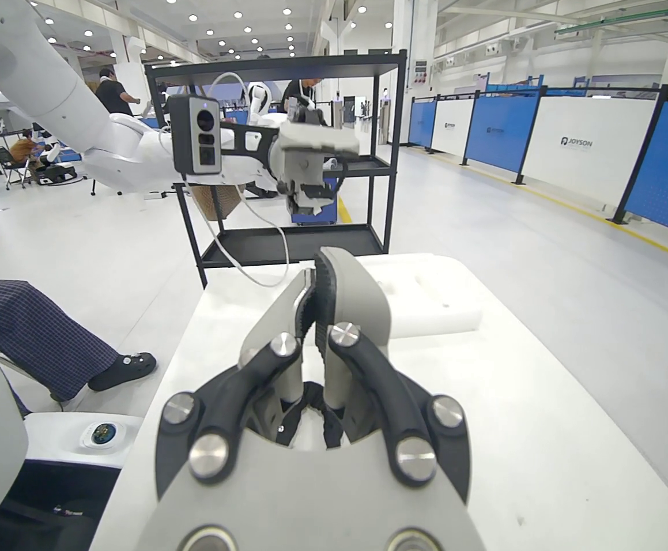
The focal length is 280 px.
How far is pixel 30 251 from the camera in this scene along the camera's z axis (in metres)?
1.748

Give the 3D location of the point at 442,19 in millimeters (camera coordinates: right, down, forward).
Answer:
(1968, -4617, 4640)

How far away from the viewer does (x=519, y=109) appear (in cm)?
317.2

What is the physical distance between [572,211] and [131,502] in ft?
11.904

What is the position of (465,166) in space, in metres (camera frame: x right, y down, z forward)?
(2.023, -1.689, 4.234)

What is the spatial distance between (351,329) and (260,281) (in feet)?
1.783

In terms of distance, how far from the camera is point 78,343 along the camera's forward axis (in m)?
0.806

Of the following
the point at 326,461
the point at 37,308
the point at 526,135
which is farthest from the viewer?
the point at 526,135

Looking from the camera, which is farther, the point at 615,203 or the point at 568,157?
the point at 568,157

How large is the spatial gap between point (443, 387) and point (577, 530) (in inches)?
7.39

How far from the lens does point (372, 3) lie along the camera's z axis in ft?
14.544

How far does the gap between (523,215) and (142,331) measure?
10.063 feet

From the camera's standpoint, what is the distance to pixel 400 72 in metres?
0.761

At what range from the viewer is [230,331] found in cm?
47.9

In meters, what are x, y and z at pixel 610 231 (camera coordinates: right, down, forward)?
(2.386, -0.372, 2.304)

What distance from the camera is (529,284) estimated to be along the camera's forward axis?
5.359 feet

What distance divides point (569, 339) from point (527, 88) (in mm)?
3253

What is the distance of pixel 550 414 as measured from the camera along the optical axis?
0.349 meters

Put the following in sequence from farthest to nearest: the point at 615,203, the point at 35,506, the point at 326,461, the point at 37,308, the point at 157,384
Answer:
the point at 615,203 > the point at 157,384 > the point at 37,308 > the point at 35,506 > the point at 326,461

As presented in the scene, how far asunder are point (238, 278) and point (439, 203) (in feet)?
8.602

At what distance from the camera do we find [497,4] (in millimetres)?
4184

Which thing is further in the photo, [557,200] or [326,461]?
[557,200]

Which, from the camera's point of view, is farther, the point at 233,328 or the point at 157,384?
the point at 157,384
